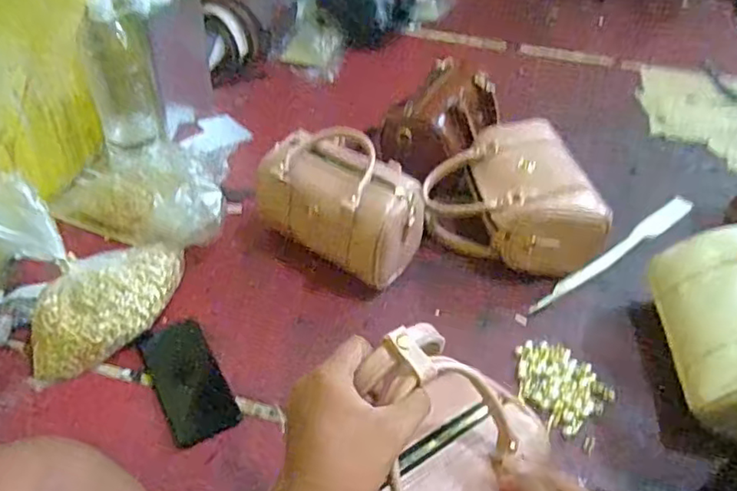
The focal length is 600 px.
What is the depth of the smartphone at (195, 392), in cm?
72.7
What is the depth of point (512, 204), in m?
0.82
